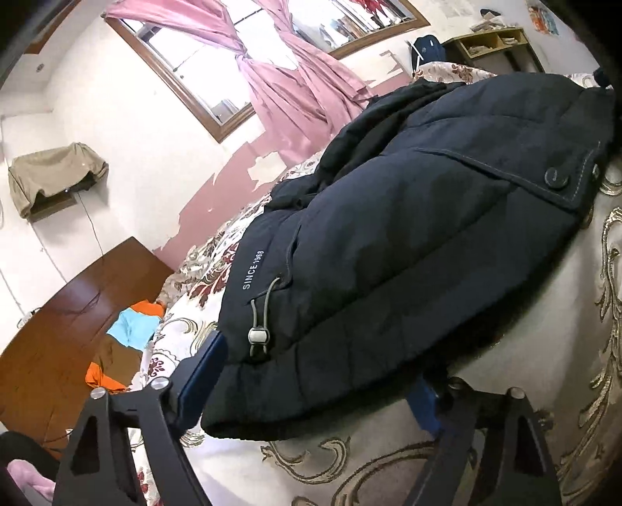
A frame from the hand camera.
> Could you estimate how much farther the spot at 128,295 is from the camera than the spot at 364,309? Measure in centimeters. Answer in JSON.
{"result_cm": 91.2}
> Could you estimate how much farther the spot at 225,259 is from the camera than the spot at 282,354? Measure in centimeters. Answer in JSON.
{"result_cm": 23.8}
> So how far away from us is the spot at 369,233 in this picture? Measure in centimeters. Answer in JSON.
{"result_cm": 11.9}
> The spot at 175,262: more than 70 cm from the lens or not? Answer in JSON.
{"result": true}
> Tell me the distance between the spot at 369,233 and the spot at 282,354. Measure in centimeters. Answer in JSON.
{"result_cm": 7.7}
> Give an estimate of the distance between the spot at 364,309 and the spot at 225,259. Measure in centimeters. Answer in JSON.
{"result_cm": 29.7}
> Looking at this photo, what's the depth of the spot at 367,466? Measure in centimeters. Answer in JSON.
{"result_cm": 8.7}
